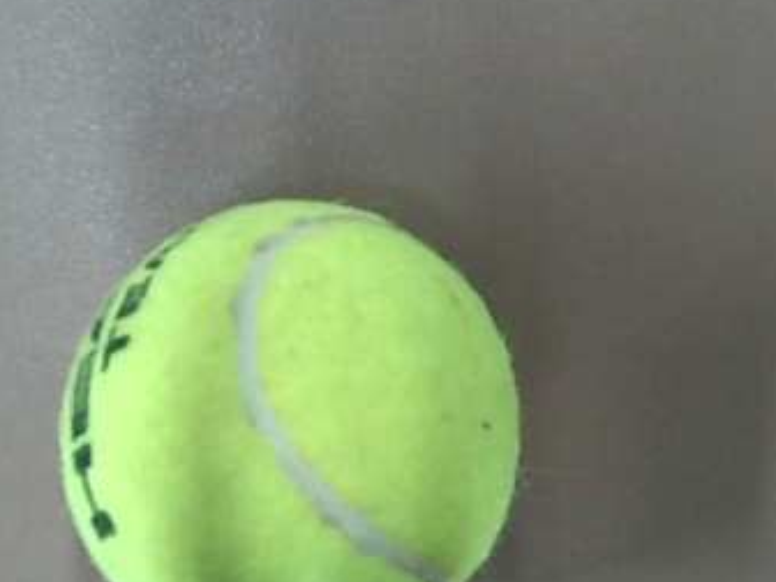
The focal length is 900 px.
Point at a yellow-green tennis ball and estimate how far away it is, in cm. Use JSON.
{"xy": [289, 403], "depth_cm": 10.5}
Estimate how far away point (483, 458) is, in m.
0.12
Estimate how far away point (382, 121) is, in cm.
15.6
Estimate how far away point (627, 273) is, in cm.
16.2
